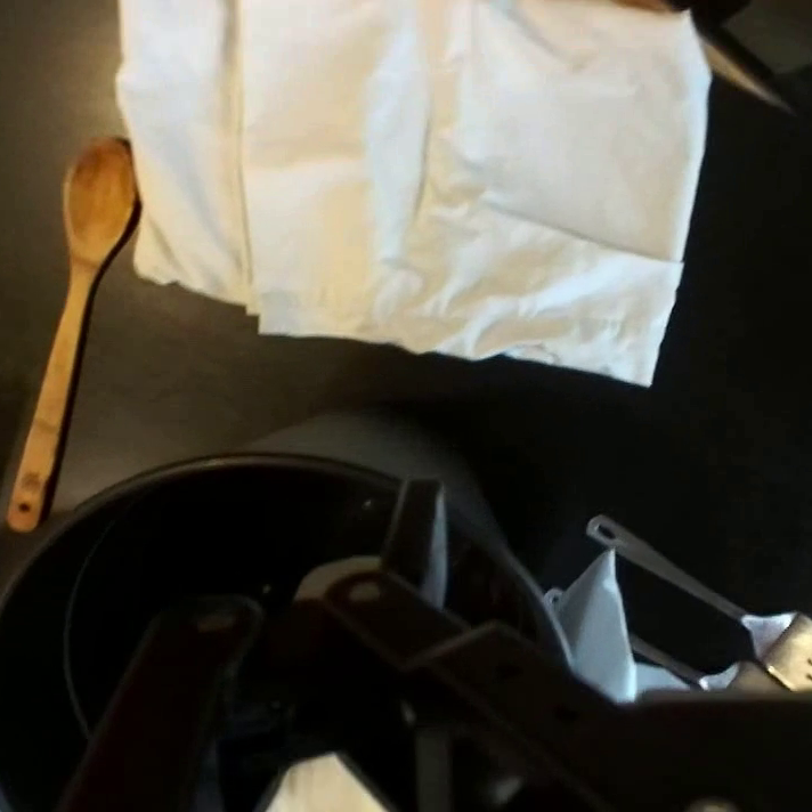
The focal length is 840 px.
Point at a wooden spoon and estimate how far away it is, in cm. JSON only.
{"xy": [99, 188], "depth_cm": 57.6}
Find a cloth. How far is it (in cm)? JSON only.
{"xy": [419, 152], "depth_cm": 55.6}
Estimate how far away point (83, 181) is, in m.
0.575
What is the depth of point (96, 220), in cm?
58.3
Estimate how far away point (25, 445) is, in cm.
63.5
